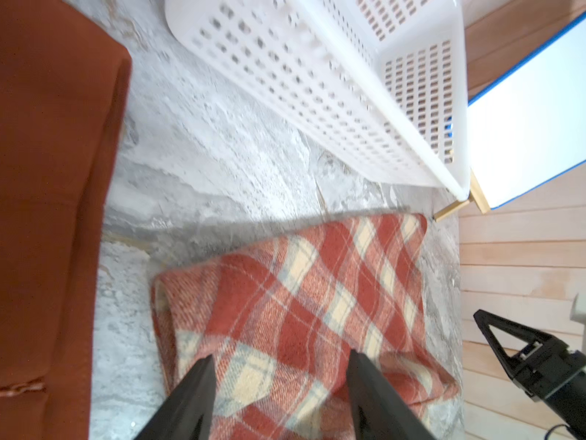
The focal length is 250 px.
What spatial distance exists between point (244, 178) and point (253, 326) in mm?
104

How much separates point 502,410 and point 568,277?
313 millimetres

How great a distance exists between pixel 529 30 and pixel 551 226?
417mm

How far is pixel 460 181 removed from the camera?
27.1 cm

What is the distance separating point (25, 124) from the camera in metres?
0.104

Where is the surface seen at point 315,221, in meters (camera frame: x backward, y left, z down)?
(-0.251, -0.022, 0.002)

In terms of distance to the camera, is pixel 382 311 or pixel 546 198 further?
pixel 546 198

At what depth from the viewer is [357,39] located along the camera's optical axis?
0.328m

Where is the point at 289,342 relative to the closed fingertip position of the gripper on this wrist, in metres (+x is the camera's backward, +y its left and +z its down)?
(-0.109, 0.000, 0.044)

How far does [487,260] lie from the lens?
0.642m

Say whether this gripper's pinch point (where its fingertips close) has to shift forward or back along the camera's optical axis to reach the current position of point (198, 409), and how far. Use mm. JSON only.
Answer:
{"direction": "back", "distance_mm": 21}

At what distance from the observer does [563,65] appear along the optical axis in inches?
11.89

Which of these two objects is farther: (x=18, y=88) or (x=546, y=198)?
(x=546, y=198)

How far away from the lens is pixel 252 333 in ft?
0.569

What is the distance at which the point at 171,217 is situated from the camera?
0.495 ft

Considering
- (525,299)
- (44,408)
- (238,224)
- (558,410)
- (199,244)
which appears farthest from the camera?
(525,299)

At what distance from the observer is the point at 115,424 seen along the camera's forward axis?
12.2 cm

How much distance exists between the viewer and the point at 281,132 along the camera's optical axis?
22.5 cm

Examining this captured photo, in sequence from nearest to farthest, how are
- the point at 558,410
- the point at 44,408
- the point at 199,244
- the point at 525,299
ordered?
the point at 44,408
the point at 199,244
the point at 558,410
the point at 525,299

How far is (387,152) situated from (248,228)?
0.425ft

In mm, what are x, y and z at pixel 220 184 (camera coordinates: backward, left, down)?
(-176, 53, -23)

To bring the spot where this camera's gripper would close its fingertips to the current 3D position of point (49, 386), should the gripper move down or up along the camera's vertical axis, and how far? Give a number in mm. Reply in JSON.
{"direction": "down", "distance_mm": 18}

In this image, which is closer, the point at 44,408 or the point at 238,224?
the point at 44,408

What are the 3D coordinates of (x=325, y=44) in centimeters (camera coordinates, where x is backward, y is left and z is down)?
(-10.9, -1.4, -7.2)

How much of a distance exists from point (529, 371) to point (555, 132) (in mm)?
314

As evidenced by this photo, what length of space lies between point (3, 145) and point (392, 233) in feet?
1.208

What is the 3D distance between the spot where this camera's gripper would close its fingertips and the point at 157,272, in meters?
0.093
